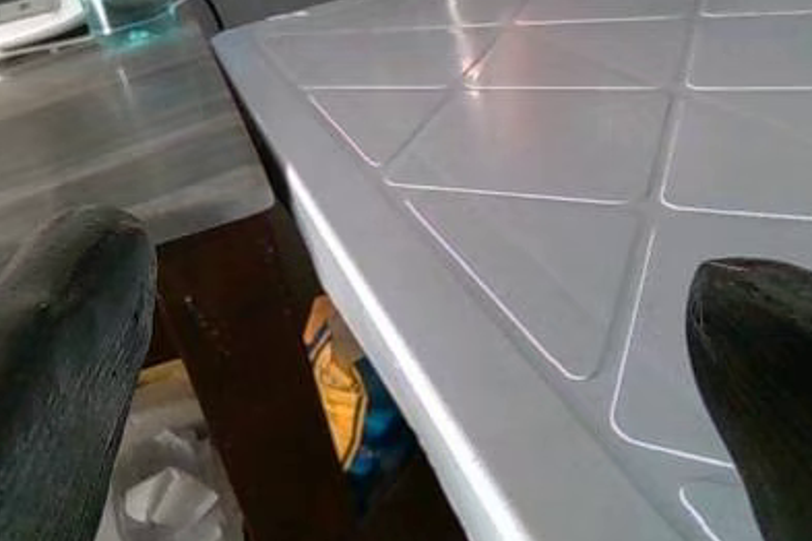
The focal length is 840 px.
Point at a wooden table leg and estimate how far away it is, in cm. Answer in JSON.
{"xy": [228, 306], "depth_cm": 41.5}
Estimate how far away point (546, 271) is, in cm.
25.0
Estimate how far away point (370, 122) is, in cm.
40.3
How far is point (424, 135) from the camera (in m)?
0.37
